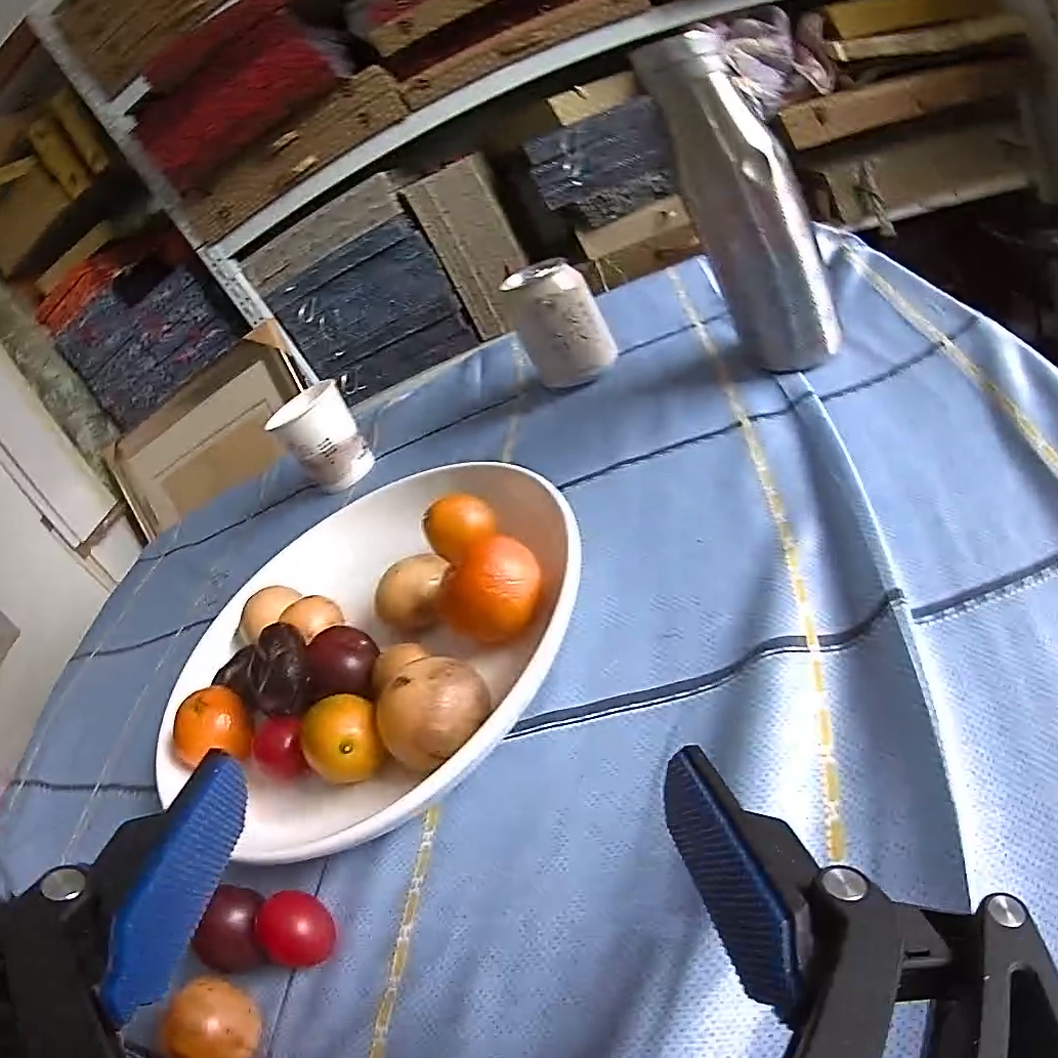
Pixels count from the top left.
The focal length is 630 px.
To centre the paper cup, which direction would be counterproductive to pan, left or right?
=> right
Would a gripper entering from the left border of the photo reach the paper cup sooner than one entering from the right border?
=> yes
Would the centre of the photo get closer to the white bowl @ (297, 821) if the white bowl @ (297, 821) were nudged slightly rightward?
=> yes
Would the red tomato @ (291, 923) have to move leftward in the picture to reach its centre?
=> no
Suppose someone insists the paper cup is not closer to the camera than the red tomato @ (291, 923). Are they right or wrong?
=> right
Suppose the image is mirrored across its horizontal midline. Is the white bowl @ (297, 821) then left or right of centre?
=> left
